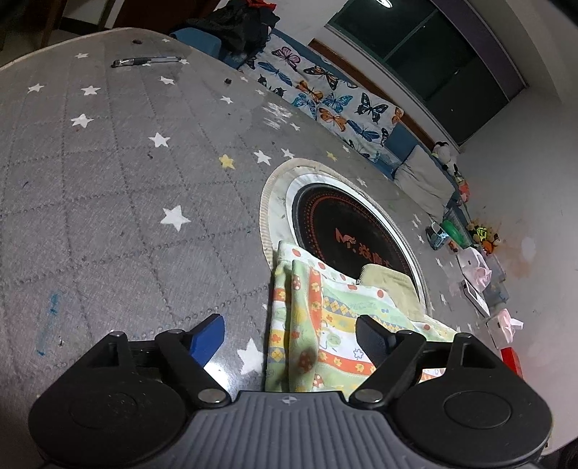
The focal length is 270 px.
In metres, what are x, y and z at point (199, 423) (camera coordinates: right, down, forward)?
(-0.019, 0.036, 0.047)

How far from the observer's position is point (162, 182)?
199mm

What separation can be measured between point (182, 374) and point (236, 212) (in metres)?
0.18

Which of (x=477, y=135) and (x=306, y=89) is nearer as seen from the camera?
(x=306, y=89)

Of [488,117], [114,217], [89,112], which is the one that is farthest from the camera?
[488,117]

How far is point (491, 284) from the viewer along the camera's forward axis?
4.941 ft

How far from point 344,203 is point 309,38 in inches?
74.23

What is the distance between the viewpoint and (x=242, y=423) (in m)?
0.05

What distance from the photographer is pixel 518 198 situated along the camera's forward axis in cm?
169.5

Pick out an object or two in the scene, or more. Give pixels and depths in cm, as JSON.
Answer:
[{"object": "pen", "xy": [144, 61], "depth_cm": 27.8}, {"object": "small patterned garment", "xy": [318, 324], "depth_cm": 18.8}, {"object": "butterfly-print bedspread", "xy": [325, 97], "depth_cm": 157.8}, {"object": "grey star-print table cover", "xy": [108, 216], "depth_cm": 15.4}, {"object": "round black cooktop", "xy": [346, 231], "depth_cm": 34.1}]

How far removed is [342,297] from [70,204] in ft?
0.75

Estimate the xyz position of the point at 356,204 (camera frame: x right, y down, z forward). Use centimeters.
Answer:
(10.4, -7.9, 41.0)

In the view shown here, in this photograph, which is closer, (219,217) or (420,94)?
(219,217)

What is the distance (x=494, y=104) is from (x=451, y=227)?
185.5 centimetres

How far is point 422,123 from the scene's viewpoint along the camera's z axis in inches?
89.38

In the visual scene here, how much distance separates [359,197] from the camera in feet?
1.42

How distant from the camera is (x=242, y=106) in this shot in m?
0.37

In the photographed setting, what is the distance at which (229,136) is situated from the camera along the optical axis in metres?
0.30
